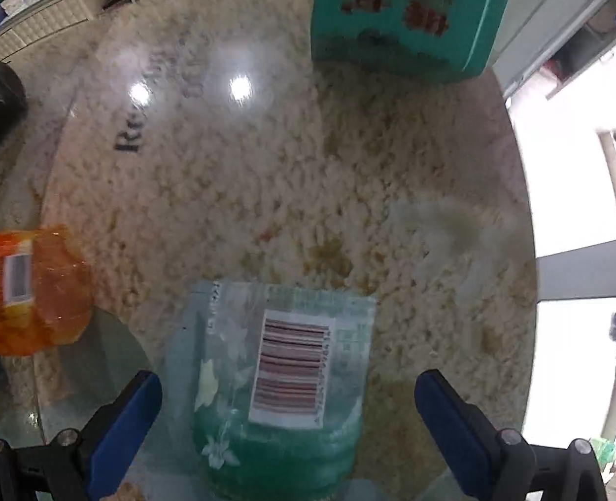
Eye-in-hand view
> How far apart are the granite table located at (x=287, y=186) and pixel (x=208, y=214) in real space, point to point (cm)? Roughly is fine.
The real-world distance between the granite table located at (x=287, y=186) and pixel (x=208, y=214) is approximately 4 cm.
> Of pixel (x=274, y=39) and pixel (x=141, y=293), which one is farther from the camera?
Of the two, pixel (x=141, y=293) and pixel (x=274, y=39), the farther is pixel (x=274, y=39).
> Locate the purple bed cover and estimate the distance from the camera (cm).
There isn't a purple bed cover in this view.
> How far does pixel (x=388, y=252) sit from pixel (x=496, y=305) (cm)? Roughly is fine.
The distance of pixel (x=496, y=305) from pixel (x=388, y=252) is about 8 cm.
